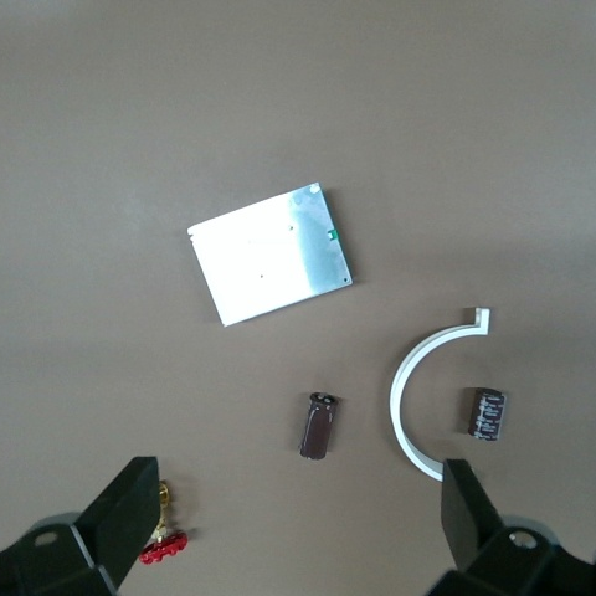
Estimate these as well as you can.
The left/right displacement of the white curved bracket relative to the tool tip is 11.2 centimeters right.
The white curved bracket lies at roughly 49.2 centimeters from the camera.
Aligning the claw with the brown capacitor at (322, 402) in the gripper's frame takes 0.1 centimeters right and 6.6 centimeters down.
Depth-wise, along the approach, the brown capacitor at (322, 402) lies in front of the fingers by 31.7 centimeters.
